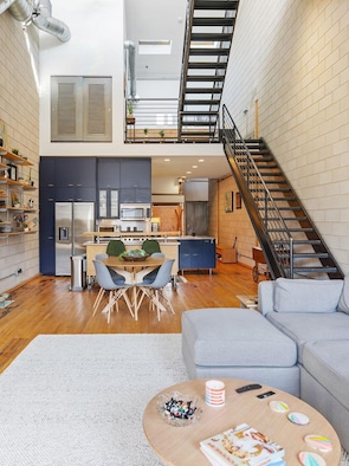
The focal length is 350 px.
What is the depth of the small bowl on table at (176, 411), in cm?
155.1
